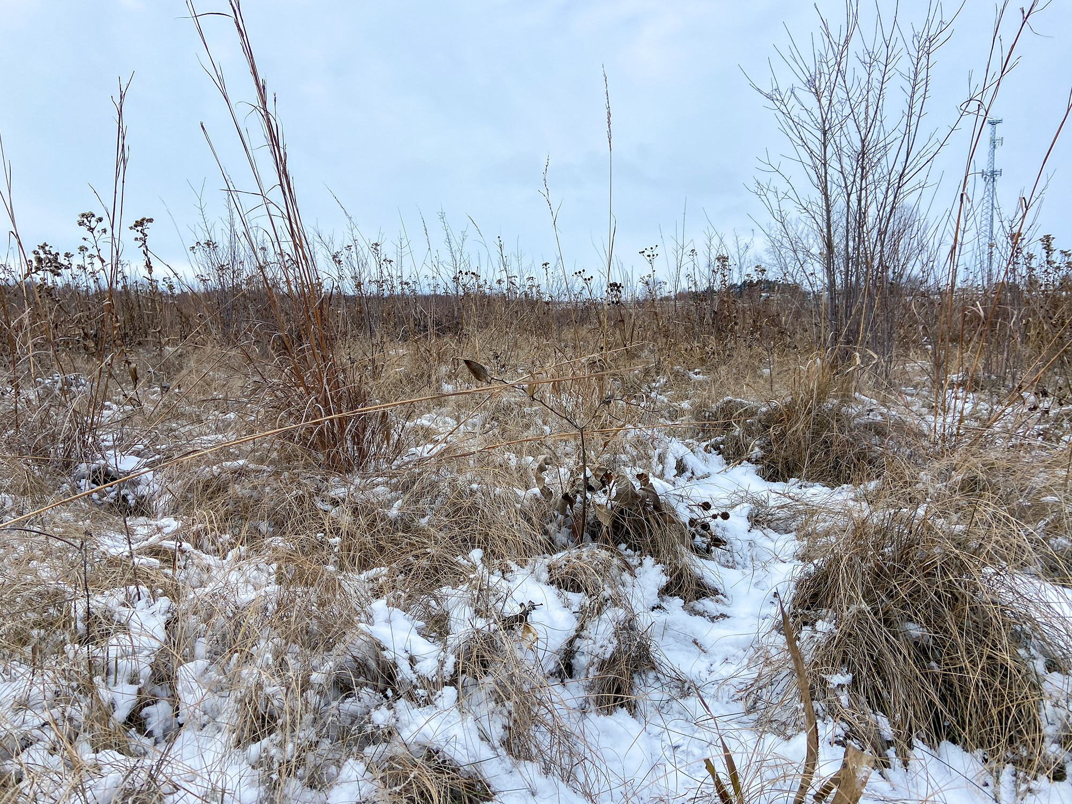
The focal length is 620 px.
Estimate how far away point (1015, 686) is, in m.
1.22
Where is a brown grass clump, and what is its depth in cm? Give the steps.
Location: (805, 432)
Edge pixels: (704, 417), (888, 438)
Apparent size = sqrt((888 - 704)^2 + (438 - 417)^2) = 185 px
Real size ≈ 68.0 cm
Distance = focal length * real size / apparent size = 620 * 68.0 / 185 = 227.9 cm
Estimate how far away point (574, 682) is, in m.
1.37
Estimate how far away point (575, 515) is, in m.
1.69
